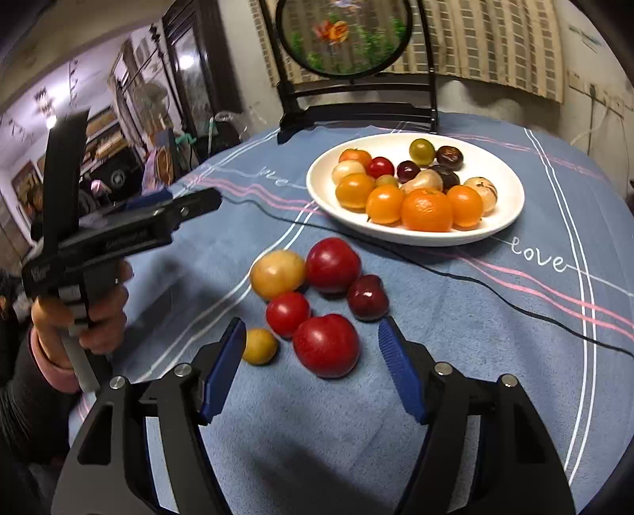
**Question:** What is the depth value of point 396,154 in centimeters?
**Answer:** That's 32.2 cm.

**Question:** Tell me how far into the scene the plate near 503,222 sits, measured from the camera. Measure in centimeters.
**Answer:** Maybe 15.3 cm.

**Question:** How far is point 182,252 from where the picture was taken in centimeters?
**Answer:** Close to 27.0 cm.

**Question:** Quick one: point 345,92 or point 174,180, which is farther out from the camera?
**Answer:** Point 174,180, by depth.

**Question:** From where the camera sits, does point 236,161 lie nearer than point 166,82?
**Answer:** Yes

